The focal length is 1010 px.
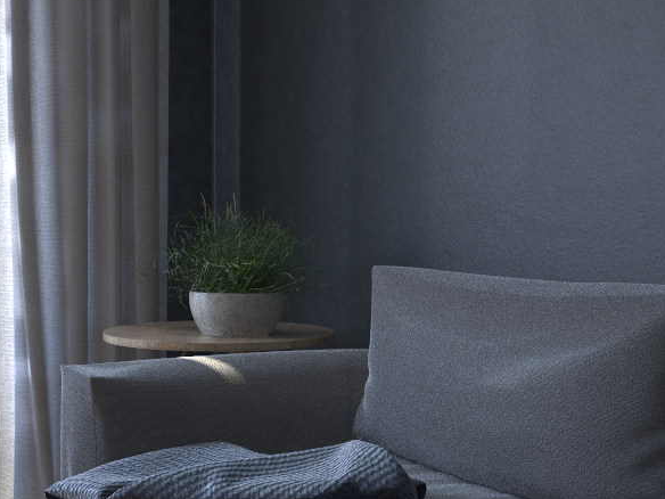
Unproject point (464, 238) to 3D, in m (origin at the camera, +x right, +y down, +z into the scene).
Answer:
(0.31, -0.02, 2.38)

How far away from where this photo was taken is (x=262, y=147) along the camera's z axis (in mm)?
3217

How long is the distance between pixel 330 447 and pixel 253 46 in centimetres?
186

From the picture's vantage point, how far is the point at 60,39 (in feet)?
9.97

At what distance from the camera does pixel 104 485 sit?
1.68 metres

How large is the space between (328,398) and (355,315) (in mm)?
647

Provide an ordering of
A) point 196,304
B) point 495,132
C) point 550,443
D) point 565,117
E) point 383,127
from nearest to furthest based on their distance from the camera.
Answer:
1. point 550,443
2. point 565,117
3. point 495,132
4. point 196,304
5. point 383,127

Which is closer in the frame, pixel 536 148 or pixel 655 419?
pixel 655 419

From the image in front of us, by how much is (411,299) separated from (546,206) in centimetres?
39

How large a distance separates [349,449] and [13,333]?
64.4 inches

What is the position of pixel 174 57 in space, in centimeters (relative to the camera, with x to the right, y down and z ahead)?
(-52, -64, 343)

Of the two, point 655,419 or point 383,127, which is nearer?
point 655,419

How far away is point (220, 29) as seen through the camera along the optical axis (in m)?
3.47

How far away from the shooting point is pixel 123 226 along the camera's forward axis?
3177 millimetres

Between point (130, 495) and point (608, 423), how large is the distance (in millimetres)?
765

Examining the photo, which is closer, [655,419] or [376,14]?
[655,419]

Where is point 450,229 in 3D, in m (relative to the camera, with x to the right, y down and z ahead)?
(0.28, -0.05, 2.42)

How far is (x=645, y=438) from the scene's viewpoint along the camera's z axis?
1.49m

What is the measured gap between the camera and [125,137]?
3174 mm

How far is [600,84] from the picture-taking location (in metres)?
2.02

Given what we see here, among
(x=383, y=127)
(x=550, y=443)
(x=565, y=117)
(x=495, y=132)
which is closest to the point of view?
(x=550, y=443)

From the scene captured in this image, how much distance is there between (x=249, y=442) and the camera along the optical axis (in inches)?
80.3

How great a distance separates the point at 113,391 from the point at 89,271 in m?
1.22
